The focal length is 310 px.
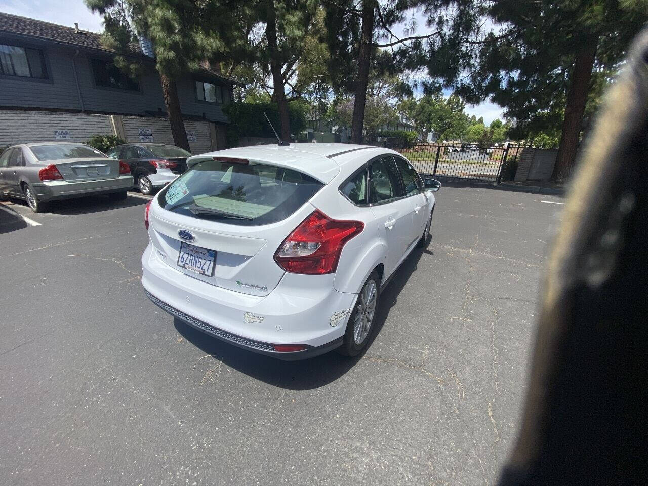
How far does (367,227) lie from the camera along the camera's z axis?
2.38 m

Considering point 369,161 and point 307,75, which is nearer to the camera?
point 369,161

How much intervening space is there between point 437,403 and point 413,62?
13126 millimetres

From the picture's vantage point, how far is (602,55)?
9.38m

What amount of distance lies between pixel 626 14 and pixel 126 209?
12.0 metres

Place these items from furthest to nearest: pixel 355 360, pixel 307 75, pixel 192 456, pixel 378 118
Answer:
pixel 378 118 → pixel 307 75 → pixel 355 360 → pixel 192 456

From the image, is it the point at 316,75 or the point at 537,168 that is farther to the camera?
the point at 316,75

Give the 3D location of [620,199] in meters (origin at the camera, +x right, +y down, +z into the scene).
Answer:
(0.46, -0.07, 0.48)

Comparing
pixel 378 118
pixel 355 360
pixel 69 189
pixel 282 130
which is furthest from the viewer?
pixel 378 118

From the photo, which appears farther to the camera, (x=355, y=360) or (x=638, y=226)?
(x=355, y=360)

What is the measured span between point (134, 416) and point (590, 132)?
2605 millimetres

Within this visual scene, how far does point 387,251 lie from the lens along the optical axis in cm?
276

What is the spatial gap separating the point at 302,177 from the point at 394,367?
64.3 inches

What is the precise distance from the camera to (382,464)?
1766mm

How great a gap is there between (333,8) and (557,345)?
49.7ft

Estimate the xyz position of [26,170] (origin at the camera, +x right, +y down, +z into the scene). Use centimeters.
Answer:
(-606, -147, 635)

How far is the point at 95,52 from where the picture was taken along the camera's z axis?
1486cm

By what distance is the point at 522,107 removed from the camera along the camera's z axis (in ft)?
42.0

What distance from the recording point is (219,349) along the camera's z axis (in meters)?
2.62

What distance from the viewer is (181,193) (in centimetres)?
259

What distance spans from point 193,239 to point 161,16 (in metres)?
11.9

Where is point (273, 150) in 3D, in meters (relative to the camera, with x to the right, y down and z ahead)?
(-0.45, -0.82, 2.75)

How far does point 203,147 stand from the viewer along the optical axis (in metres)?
18.5
